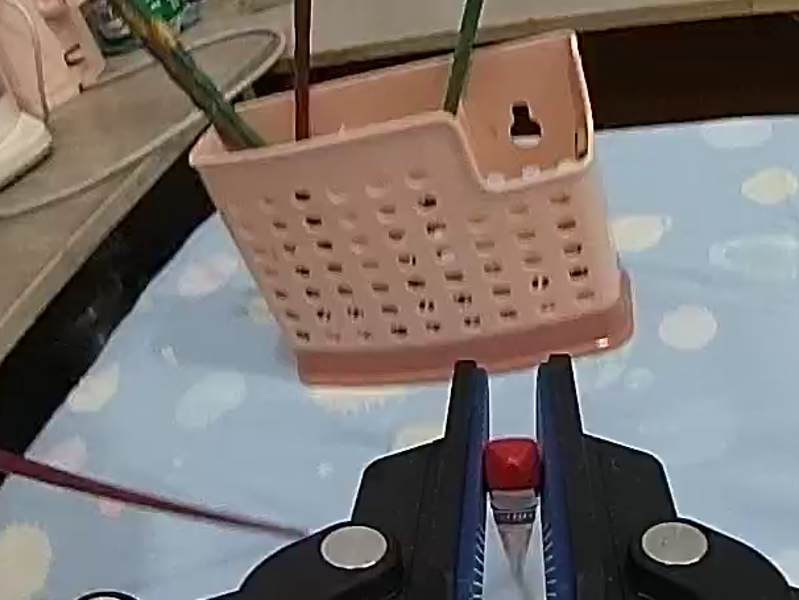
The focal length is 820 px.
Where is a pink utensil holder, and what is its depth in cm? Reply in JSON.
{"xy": [412, 236], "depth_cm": 37.0}
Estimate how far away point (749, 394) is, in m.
0.352
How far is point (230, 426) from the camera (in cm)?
41.7
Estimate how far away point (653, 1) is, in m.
0.682
